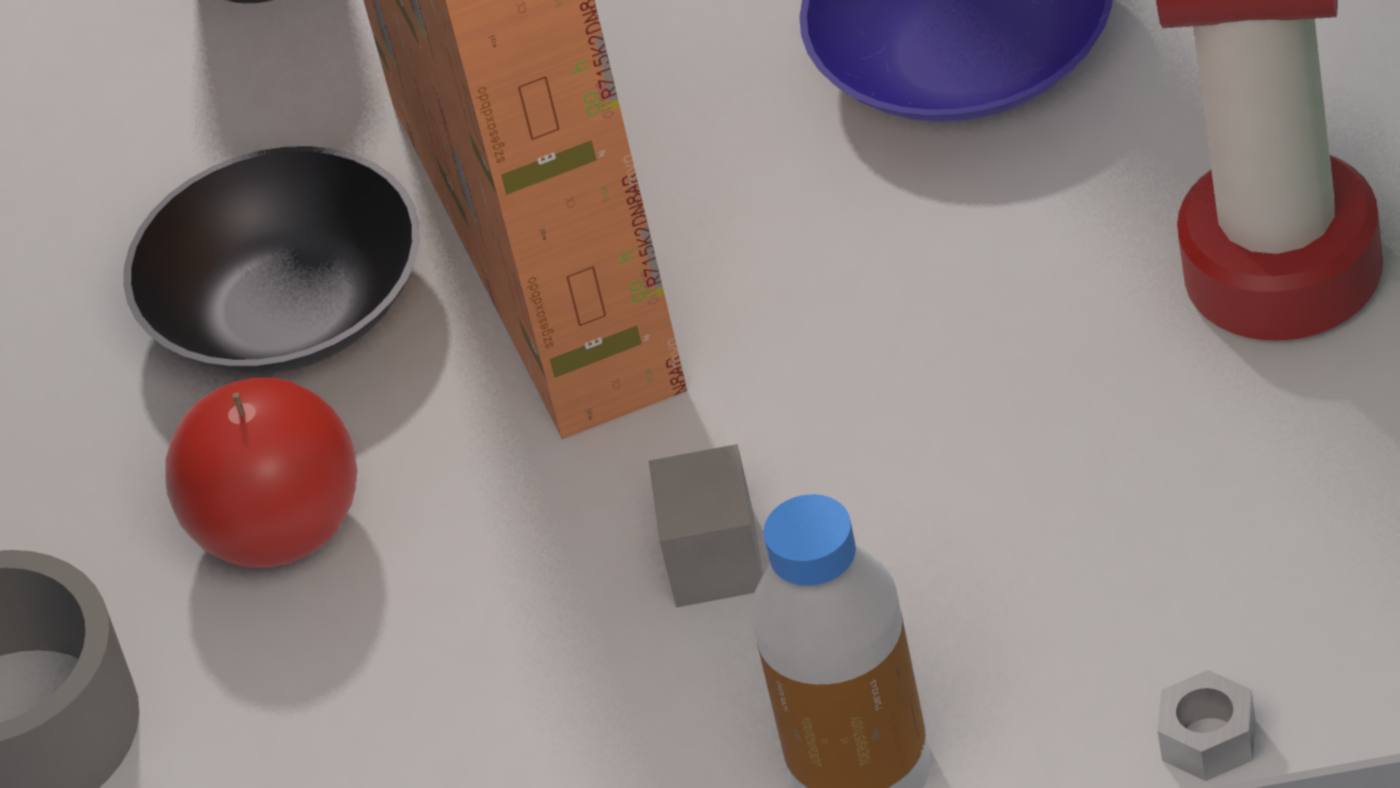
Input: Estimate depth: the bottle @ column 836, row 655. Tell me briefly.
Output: Maybe 189 cm.
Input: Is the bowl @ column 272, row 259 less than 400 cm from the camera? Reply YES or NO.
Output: YES.
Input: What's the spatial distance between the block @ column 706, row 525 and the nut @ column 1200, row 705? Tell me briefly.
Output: 19 cm
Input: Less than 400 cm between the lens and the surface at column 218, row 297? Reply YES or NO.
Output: YES.
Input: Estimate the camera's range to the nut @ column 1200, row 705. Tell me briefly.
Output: Somewhere near 196 cm.
